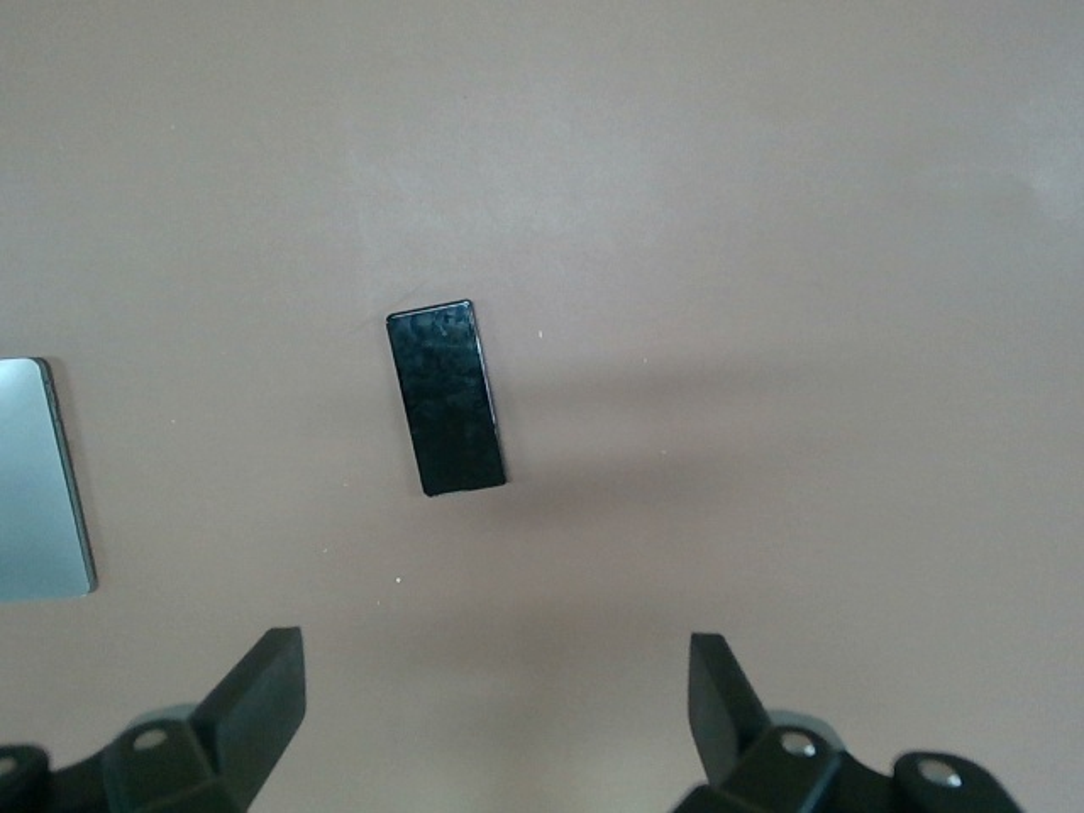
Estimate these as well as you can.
Roughly how long would you say the phone at (434,339) is? (Unit: cm) A rough figure will do. Answer in a sentence. My estimate is 15 cm.
For the phone at (434,339), is its width over 3 cm? yes
How far into the scene is the phone at (434,339), counting from the camera? (Unit: cm) A rough figure will do. Tell me briefly. About 53 cm from the camera.
